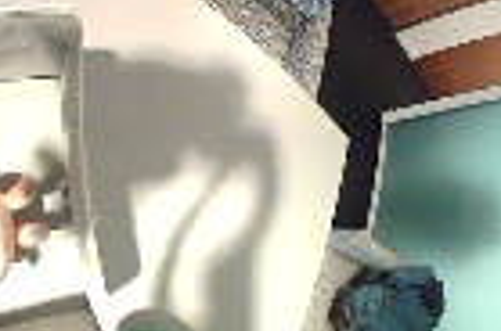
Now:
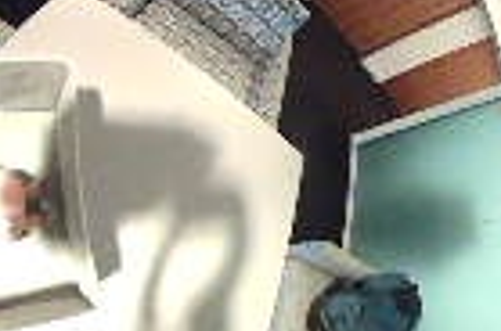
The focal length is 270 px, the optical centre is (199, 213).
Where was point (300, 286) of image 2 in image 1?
[326, 274]
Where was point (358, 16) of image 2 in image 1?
out of view
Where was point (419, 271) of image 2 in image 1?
[445, 267]
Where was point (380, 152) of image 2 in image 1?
[410, 136]
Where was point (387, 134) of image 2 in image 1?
[419, 117]
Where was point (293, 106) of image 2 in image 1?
[330, 79]
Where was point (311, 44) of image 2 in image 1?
[345, 14]
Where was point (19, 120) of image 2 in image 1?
[15, 91]
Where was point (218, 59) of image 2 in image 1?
[251, 20]
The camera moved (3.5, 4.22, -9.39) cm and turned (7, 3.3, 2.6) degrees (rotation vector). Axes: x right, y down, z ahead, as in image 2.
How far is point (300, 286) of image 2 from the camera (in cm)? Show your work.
Same point in image 1: (326, 274)
Lens distortion: too large to triangulate
Estimated depth ~ 118.6 cm
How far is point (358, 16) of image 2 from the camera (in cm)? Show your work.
Same point in image 1: out of view, so can't triangulate
Estimated depth ~ 282.9 cm
